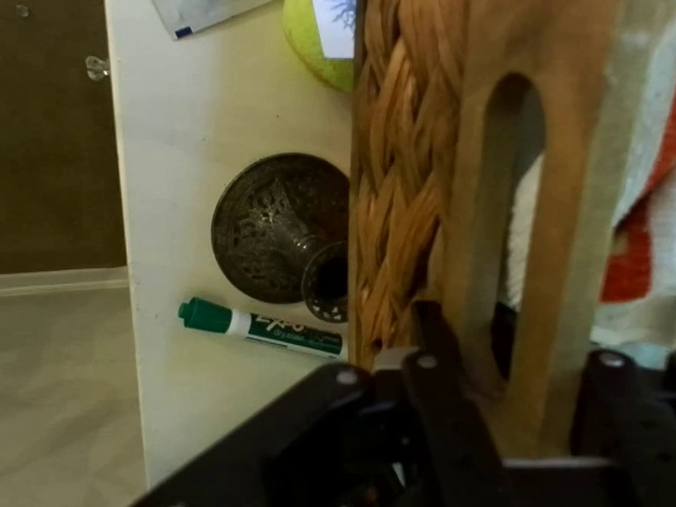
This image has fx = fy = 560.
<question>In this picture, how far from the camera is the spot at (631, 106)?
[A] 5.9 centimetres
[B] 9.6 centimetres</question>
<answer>[B] 9.6 centimetres</answer>
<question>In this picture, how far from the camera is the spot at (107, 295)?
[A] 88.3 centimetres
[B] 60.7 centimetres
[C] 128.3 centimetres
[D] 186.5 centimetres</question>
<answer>[C] 128.3 centimetres</answer>
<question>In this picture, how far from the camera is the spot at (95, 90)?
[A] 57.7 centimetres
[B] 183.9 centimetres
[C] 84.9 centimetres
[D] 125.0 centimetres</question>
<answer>[D] 125.0 centimetres</answer>
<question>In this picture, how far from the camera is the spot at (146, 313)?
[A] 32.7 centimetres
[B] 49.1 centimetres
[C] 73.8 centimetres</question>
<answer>[A] 32.7 centimetres</answer>
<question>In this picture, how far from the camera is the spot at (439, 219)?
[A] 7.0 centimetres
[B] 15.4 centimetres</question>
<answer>[B] 15.4 centimetres</answer>
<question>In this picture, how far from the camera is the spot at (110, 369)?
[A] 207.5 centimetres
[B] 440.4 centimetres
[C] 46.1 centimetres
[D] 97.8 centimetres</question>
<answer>[D] 97.8 centimetres</answer>
